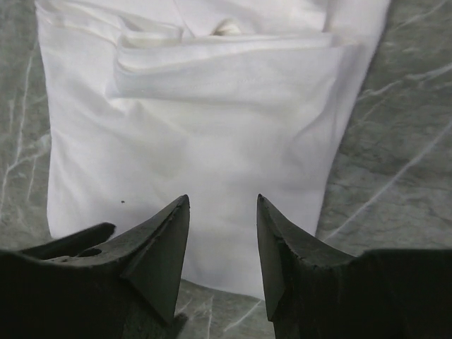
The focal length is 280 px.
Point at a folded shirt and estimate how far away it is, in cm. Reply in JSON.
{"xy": [211, 113], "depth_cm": 21.1}
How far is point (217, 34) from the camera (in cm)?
17.9
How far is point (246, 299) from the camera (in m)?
0.269
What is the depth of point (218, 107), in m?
0.207
